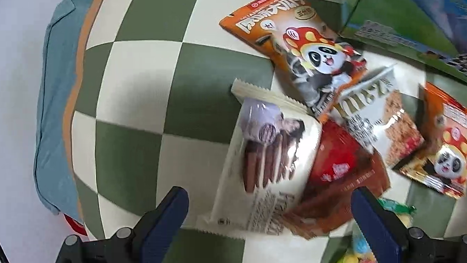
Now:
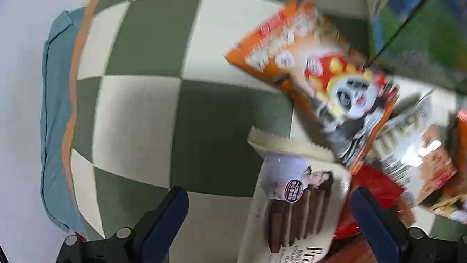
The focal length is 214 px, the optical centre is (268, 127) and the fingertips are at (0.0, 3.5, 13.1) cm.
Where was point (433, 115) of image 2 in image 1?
[399, 84]
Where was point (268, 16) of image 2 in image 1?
out of view
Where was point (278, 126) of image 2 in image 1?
[259, 83]
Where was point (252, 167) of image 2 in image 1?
[234, 116]
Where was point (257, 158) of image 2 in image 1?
[237, 104]
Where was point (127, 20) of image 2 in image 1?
out of view
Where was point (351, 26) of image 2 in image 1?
[327, 9]
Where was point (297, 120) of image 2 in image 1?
[276, 80]
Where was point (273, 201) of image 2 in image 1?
[248, 141]
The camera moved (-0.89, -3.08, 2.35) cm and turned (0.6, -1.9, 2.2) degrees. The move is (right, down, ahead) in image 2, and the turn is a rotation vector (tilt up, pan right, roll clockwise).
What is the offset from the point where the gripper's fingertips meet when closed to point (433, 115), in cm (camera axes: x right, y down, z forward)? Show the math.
Same point in image 1: (399, 84)
Lens distortion: too large to triangulate
Depth by eye: about 13.6 cm
Right of the camera: about 13.6 cm
Down from the camera: about -1.0 cm
From the fingertips = (right, down, depth) - fingertips = (13.6, -1.0, 13.6) - (0.0, 3.5, 13.1) = (13.6, -4.5, 0.5) cm
Is that point where the fingertips would close? no
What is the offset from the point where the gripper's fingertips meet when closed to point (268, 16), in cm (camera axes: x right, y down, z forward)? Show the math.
Same point in image 1: out of view, so can't triangulate
Depth by eye: about 13.9 cm
Right of the camera: about 0.0 cm
Down from the camera: about -7.9 cm
From the fingertips = (right, down, depth) - fingertips = (0.0, -7.9, 13.9) - (0.0, 3.5, 13.1) = (0.0, -11.4, 0.8) cm
Is that point where the fingertips would close? no
